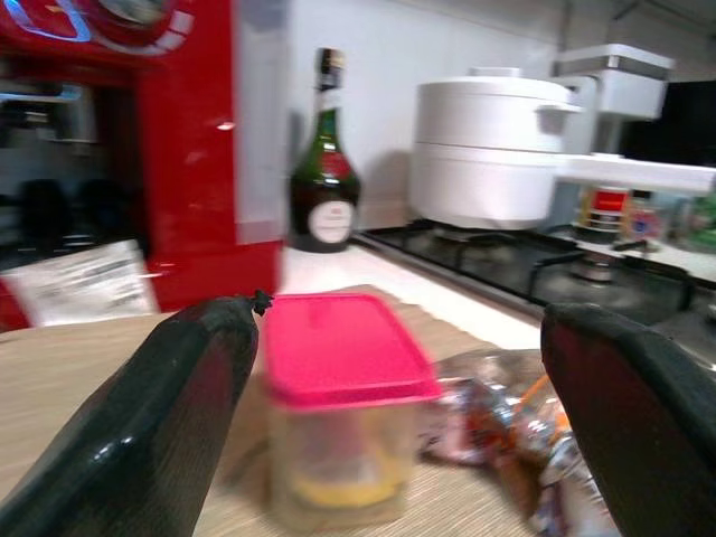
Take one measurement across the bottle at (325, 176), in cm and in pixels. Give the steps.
True size ≈ 23.2 cm
Opposite edges: (316, 252), (341, 54)
Size in pixels = √((341 − 316)² + (252 − 54)²) = 200 px
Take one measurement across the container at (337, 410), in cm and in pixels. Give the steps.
True size ≈ 5.4 cm
Opposite edges: (271, 414), (419, 406)
Size in pixels = √((419 − 271)² + (414 − 406)²) = 148 px
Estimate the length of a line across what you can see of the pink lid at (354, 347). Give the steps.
True size ≈ 6.0 cm
Opposite edges: (265, 356), (414, 342)
Size in pixels = √((414 − 265)² + (356 − 342)²) = 150 px
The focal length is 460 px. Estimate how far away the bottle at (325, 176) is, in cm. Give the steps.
Depth = focal length × true size ÷ size in pixels = 460 × 23.2 ÷ 200 = 53.4 cm
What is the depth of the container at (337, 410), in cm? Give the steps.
Depth = focal length × true size ÷ size in pixels = 460 × 5.4 ÷ 148 = 16.8 cm
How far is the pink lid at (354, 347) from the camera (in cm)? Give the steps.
Depth = focal length × true size ÷ size in pixels = 460 × 6.0 ÷ 150 = 18.4 cm
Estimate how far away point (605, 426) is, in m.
0.076
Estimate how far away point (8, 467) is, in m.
0.193
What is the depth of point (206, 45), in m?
0.316
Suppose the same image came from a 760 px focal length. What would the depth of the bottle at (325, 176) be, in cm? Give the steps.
Depth = focal length × true size ÷ size in pixels = 760 × 23.2 ÷ 200 = 88.2 cm
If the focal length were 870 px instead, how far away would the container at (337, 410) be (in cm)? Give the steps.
Depth = focal length × true size ÷ size in pixels = 870 × 5.4 ÷ 148 = 31.7 cm
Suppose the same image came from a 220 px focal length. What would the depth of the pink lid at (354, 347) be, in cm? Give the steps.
Depth = focal length × true size ÷ size in pixels = 220 × 6.0 ÷ 150 = 8.8 cm
